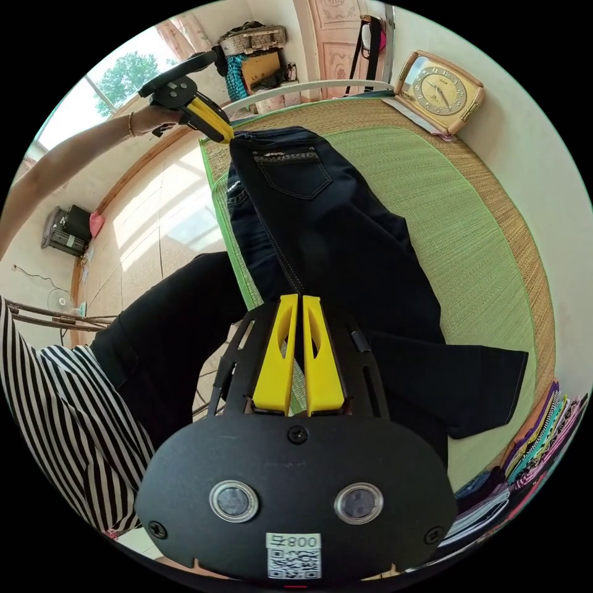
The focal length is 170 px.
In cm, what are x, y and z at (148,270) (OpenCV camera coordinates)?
(-119.0, -23.9, 105.1)

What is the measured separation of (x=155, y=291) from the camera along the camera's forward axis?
0.253 m

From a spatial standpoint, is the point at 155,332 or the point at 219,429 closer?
the point at 219,429

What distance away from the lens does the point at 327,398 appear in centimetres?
6.1

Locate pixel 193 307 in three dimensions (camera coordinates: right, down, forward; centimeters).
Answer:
(-18.5, 1.1, 26.9)

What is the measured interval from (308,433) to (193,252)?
129.4 cm

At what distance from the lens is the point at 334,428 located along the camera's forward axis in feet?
0.151

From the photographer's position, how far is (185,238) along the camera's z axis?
1065 mm

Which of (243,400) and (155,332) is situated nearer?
(243,400)

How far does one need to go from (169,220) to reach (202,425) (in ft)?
5.389

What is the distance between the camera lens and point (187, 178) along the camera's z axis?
1150mm

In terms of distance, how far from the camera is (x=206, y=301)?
284 millimetres

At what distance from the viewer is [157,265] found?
1.050m

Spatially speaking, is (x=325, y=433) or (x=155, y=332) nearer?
(x=325, y=433)

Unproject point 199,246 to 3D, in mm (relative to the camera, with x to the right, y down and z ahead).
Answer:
(-683, -377, 1043)

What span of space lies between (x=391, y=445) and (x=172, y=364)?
0.316m

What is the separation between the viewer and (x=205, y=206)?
1.084 meters

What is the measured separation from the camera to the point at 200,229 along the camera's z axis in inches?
41.86

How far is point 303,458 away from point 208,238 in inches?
50.15

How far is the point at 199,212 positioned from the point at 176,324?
122.3 centimetres

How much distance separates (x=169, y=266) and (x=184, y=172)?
1013mm
